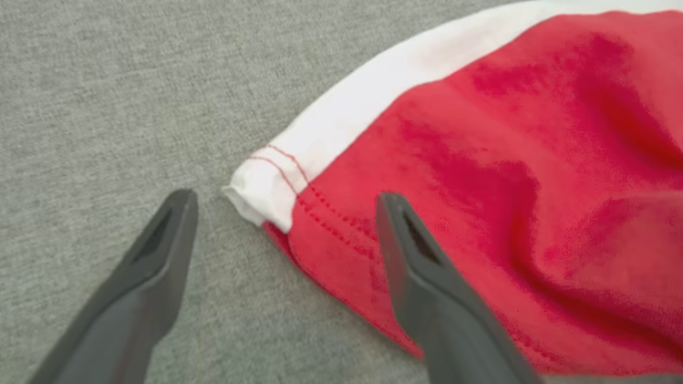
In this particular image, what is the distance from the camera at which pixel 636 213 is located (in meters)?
0.13

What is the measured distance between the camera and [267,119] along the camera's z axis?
0.438 feet

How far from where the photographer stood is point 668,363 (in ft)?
0.38

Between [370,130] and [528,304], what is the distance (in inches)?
2.42

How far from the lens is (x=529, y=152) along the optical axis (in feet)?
0.44

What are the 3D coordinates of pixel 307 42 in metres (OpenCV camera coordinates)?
(-0.012, -0.051, 0.151)

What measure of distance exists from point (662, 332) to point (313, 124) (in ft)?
0.32

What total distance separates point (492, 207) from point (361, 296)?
4.7 centimetres

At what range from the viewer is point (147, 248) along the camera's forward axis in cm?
8.2

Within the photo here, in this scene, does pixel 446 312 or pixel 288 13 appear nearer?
pixel 446 312

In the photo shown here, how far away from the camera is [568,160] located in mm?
153

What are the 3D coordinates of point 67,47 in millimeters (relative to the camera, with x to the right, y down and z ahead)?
(-84, -45, 125)

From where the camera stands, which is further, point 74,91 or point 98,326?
point 74,91

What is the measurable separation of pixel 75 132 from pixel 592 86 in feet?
0.54

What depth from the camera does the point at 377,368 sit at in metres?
0.11

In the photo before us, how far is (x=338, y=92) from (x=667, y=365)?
106 millimetres

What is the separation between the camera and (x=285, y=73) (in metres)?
0.14

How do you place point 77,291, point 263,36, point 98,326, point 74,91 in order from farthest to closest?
1. point 263,36
2. point 74,91
3. point 77,291
4. point 98,326

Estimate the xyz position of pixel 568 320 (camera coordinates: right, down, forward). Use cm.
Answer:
(5.5, 3.2, 11.9)

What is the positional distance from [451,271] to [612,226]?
2.58 inches

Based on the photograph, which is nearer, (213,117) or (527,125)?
(213,117)

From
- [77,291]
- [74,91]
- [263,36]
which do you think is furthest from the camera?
[263,36]

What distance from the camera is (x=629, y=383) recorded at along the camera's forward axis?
0.437ft
